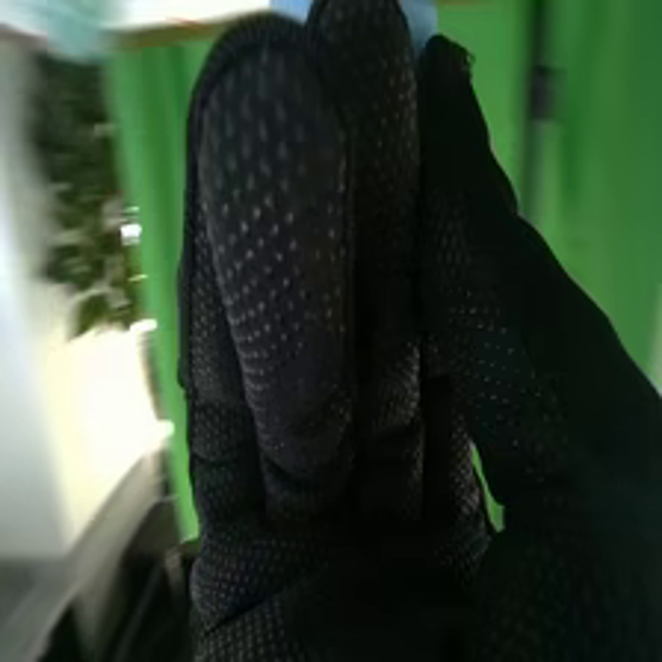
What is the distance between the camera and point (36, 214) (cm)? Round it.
236 cm

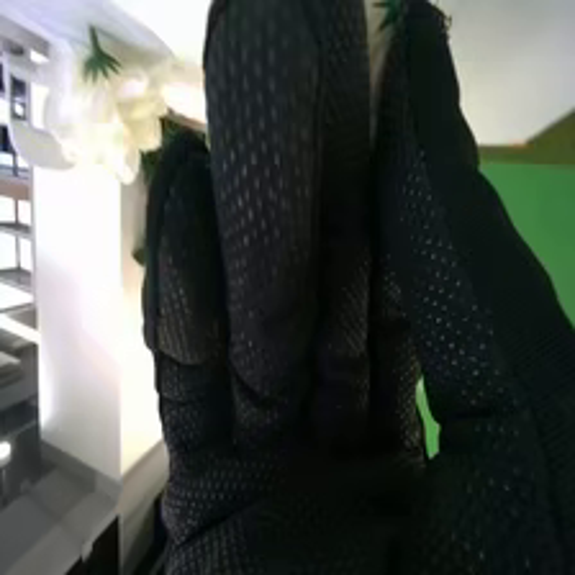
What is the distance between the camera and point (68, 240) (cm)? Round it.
277 cm

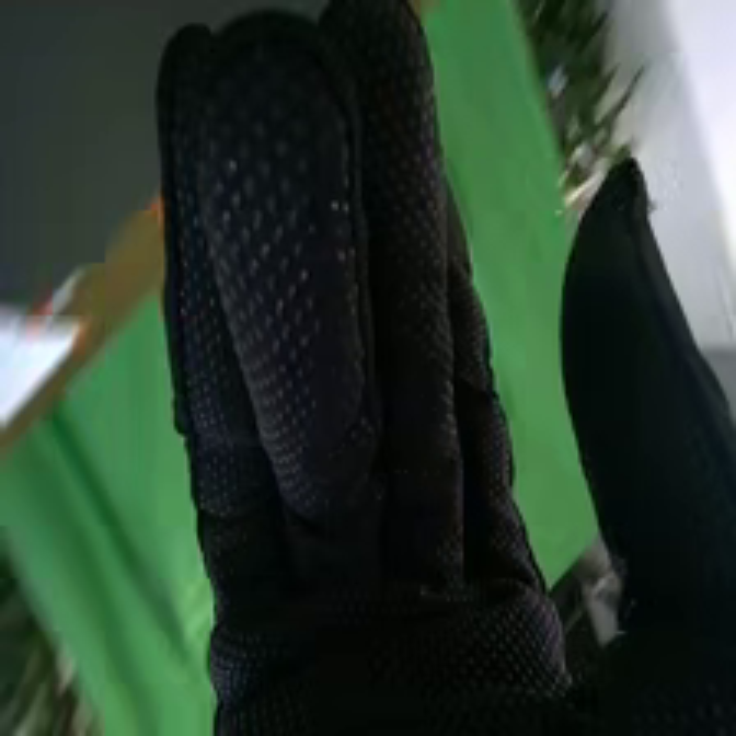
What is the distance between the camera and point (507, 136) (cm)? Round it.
124 cm

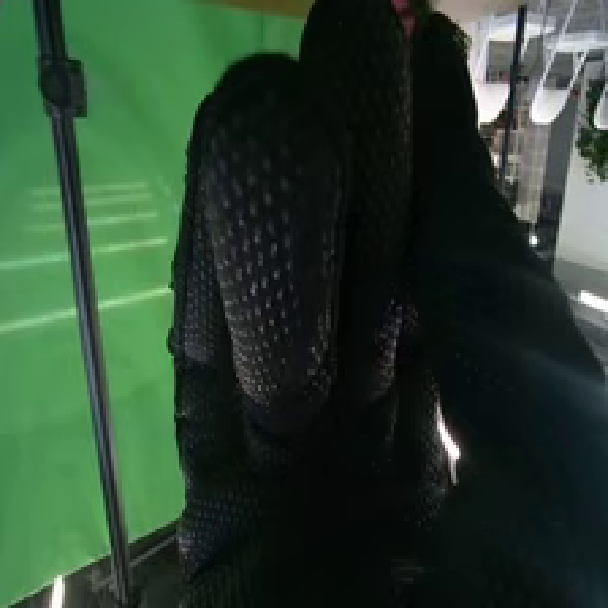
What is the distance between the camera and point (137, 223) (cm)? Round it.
107 cm

